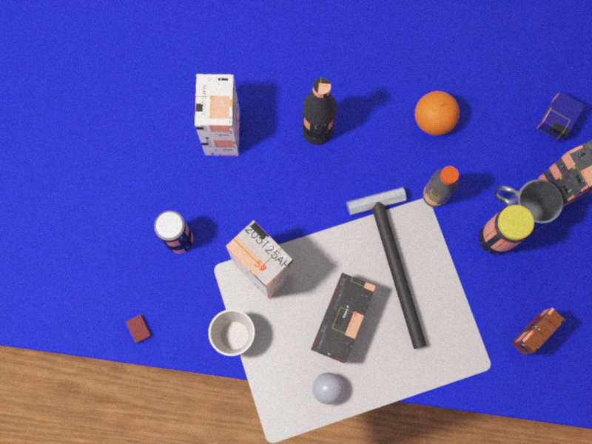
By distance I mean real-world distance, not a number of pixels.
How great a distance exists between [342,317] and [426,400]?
224 mm

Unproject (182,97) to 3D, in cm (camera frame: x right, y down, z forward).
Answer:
(-22.4, -24.6, 156.9)

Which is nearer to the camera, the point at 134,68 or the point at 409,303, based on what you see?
the point at 409,303

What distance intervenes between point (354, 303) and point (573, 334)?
1.379 ft

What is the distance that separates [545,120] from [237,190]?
1.983 feet

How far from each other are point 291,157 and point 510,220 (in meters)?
0.433

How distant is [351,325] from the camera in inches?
55.18

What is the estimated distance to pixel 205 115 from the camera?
4.510 feet

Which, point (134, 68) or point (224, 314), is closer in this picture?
point (224, 314)

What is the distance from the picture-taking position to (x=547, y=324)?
1403 mm

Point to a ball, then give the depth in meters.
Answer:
[328,388], 1.392 meters

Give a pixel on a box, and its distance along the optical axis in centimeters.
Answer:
(538,331), 140.0 centimeters

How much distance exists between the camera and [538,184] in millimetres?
1447

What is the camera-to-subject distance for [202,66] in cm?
158.3

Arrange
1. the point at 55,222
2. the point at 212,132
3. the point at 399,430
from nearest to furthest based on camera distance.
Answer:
the point at 212,132
the point at 55,222
the point at 399,430

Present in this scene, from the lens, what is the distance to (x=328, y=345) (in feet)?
4.572

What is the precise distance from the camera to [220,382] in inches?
80.17

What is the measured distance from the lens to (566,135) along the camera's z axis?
1515 mm

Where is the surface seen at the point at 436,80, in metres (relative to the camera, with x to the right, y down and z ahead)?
(0.280, -0.282, 1.580)
